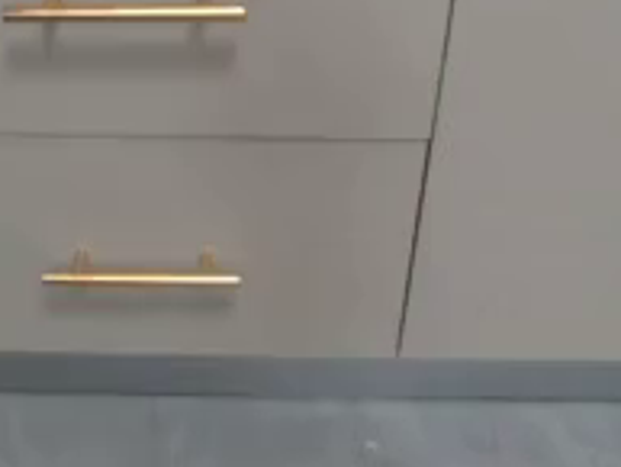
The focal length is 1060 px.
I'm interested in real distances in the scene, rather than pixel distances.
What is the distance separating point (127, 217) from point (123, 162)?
0.196 ft

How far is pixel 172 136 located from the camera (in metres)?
0.809

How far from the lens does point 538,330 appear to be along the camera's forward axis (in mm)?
1008

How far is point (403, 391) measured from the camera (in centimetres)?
103.8

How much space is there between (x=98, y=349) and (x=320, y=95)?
34.9cm

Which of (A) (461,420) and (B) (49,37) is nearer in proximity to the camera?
(B) (49,37)

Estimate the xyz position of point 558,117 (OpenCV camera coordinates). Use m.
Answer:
(0.190, -0.090, 0.834)

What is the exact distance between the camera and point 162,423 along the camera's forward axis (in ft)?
3.237

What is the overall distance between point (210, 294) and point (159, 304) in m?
0.048

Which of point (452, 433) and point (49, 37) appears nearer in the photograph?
point (49, 37)

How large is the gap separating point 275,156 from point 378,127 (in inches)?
3.28

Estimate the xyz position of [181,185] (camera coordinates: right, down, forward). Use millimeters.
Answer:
(-105, -39, 844)

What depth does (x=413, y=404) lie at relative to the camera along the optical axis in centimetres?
102.9

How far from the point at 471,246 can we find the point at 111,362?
357mm

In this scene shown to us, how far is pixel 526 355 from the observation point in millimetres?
1030

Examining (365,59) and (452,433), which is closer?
(365,59)

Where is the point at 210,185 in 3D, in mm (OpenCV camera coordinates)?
(-82, -39, 846)

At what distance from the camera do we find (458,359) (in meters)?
1.024

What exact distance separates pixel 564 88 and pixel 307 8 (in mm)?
214

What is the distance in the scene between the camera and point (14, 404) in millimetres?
987

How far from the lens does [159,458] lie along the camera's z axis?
959mm
